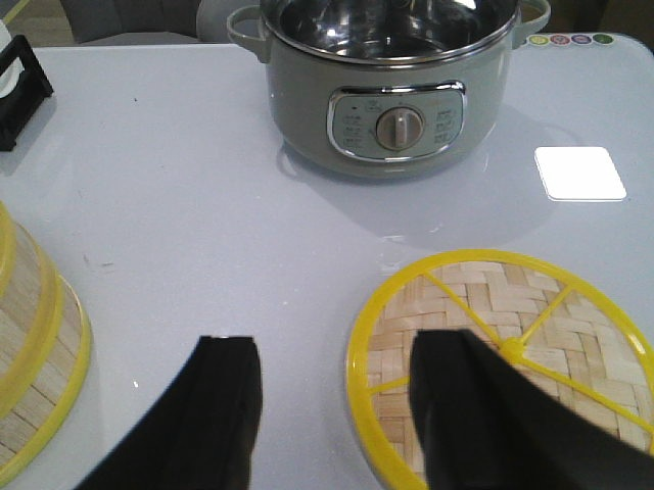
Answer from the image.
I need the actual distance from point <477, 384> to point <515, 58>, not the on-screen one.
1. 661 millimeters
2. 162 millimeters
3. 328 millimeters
1
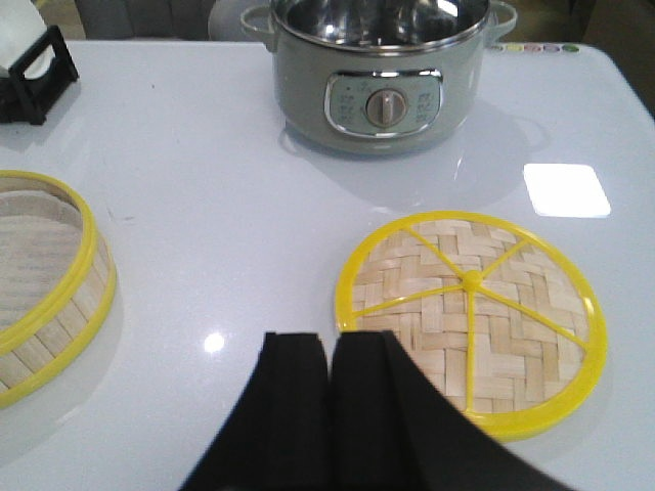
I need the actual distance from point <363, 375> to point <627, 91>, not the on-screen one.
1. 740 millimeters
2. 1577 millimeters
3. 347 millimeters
1
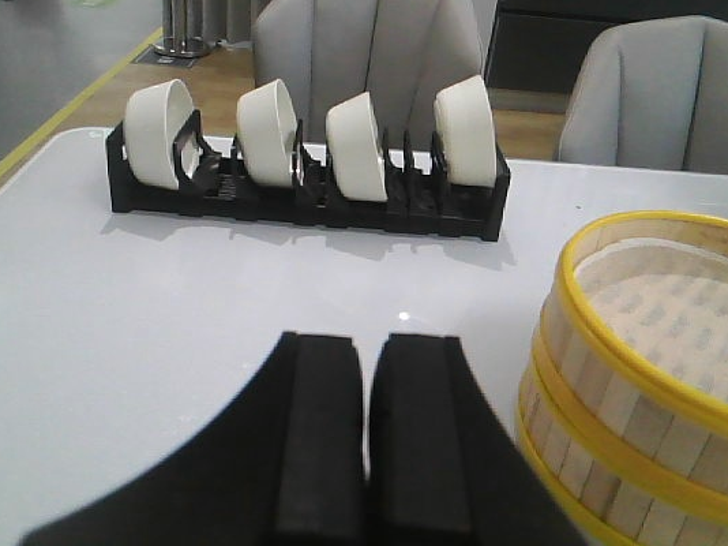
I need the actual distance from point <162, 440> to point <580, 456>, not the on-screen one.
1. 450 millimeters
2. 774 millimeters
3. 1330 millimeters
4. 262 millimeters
4
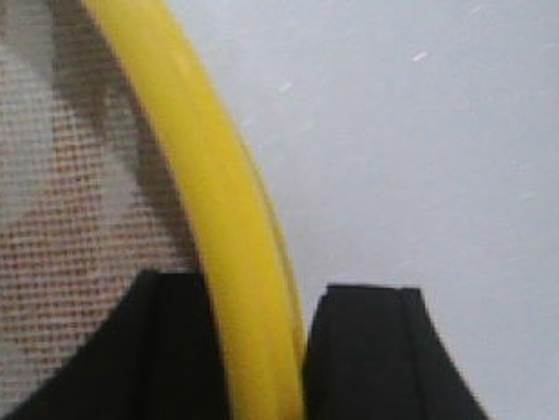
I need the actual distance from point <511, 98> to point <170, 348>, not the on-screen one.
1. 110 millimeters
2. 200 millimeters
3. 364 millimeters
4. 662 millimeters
1
